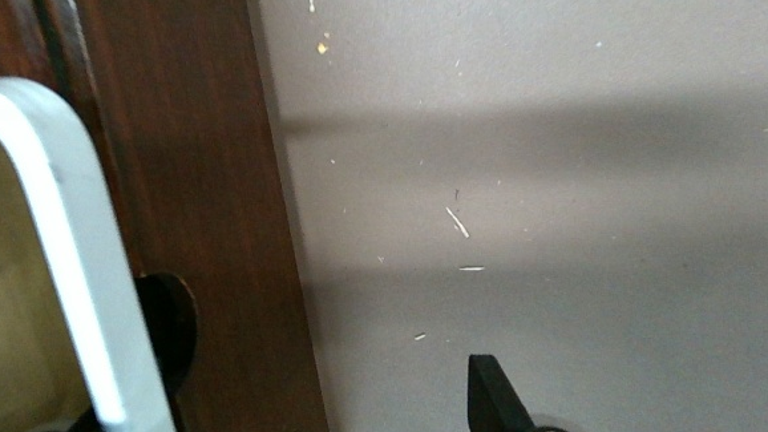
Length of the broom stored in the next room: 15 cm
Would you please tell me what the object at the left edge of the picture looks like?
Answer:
A pale, rounded-corner frame or edge
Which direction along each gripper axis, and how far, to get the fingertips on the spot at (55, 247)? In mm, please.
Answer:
Left by 46 millimetres; up by 54 millimetres; back by 62 millimetres.
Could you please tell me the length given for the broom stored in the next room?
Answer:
The broom stored in the next room is given as 15 cm long.
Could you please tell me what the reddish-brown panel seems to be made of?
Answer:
Wood, or a wood-look material
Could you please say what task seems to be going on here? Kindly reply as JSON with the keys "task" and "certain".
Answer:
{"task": "unclear; possibly cleaning up small bits of debris from a grey surface", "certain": false}
